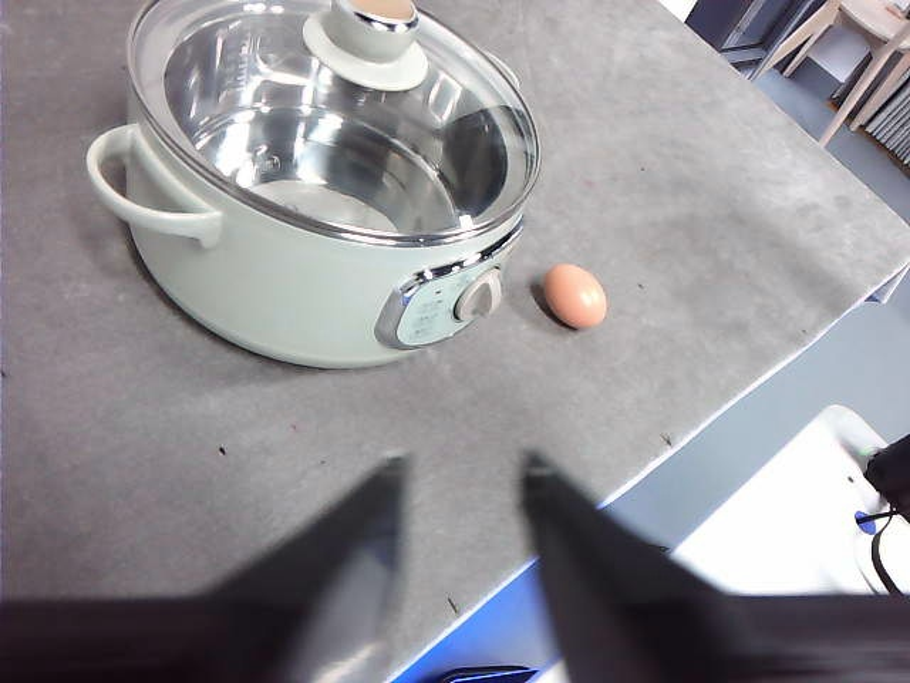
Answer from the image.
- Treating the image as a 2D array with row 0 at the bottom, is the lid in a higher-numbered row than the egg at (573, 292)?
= yes
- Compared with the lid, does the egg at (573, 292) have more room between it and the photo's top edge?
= yes
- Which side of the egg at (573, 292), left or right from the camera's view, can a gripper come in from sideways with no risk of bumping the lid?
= right
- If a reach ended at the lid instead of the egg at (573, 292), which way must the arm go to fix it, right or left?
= right
